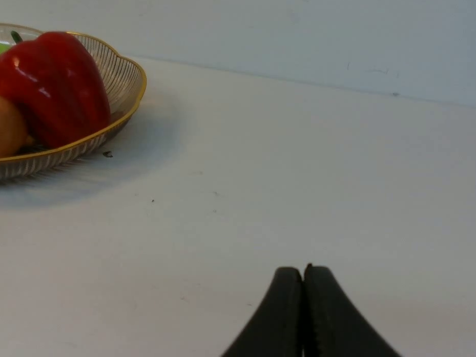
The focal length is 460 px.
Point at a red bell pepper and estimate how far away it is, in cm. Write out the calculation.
Pixel: (42, 74)
Edges: (17, 105), (97, 69)
Size in the image = sqrt((97 - 17)**2 + (105 - 69)**2) = 88 px
Real size ~ 6.5 cm
Depth = focal length * real size / size in the image = 460 * 6.5 / 88 = 34.0 cm
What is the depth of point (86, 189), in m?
0.35
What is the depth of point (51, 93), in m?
0.34
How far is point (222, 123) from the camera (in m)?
0.46
